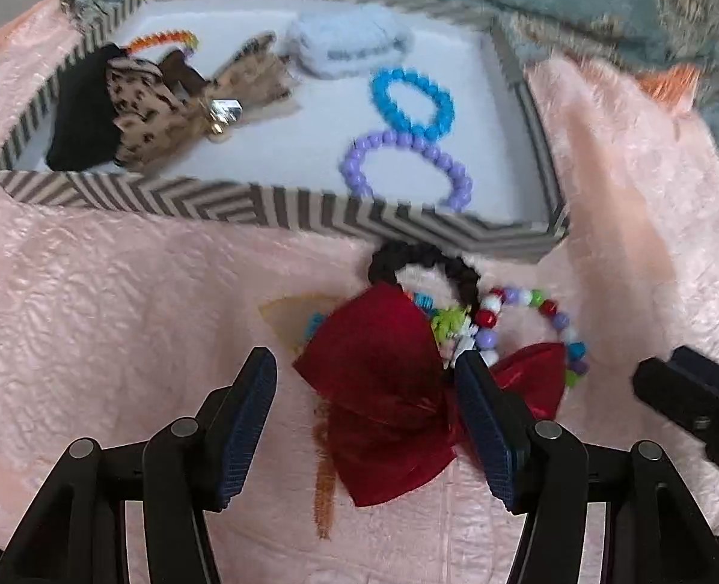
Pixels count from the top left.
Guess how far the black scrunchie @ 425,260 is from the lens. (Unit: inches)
6.8 inches.
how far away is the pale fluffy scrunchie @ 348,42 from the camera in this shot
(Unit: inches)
Looks like 8.0 inches.
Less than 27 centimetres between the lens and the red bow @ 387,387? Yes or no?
Yes.
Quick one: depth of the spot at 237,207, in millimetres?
Roughly 158 millimetres from the viewpoint.
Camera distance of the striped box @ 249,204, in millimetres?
It's about 155 millimetres away.
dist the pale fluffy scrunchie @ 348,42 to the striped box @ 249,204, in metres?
Around 0.139 metres, point to point.
